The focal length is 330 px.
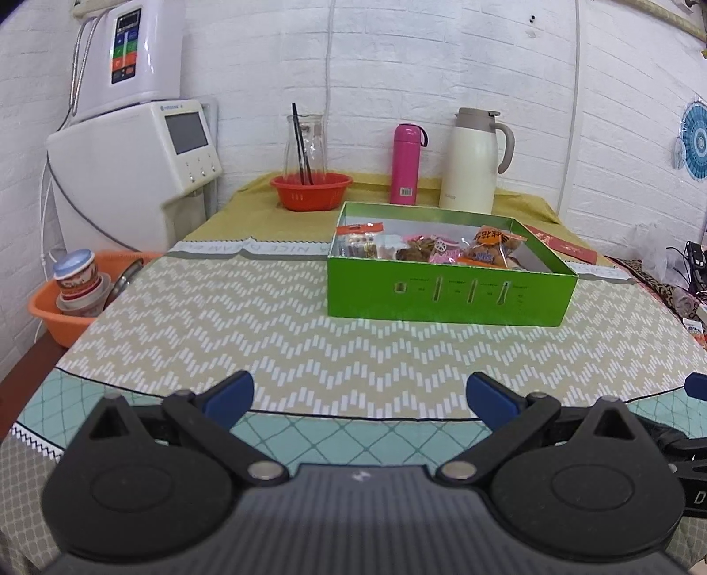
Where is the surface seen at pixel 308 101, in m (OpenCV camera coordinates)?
(-0.138, -0.472, 0.703)

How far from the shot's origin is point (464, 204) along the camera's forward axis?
0.714 metres

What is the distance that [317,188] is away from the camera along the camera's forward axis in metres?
0.631

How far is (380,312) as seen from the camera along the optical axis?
343mm

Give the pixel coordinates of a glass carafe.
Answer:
[313, 153]

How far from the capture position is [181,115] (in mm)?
581

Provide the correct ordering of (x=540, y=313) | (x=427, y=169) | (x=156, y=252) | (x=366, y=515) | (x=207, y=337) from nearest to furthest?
(x=366, y=515)
(x=207, y=337)
(x=540, y=313)
(x=156, y=252)
(x=427, y=169)

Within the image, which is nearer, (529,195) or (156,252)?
(156,252)

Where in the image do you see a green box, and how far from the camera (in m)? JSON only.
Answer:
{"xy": [446, 297], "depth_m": 0.331}

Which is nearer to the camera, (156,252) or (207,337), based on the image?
(207,337)

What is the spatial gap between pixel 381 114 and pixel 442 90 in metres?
0.168

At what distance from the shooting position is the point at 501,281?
12.55 inches

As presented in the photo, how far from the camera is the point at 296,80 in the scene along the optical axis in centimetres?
67.4

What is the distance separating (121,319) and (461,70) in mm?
858

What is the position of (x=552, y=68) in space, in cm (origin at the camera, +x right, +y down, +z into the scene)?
(50.6, -60.7, 62.0)

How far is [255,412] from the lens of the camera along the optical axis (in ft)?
0.766

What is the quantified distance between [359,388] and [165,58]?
78.3 centimetres

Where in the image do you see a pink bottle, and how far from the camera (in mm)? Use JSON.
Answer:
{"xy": [407, 164], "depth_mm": 712}

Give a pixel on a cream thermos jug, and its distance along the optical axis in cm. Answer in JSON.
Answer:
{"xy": [475, 162], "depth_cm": 66.5}

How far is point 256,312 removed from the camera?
34.7cm

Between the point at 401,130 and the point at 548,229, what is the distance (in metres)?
0.427
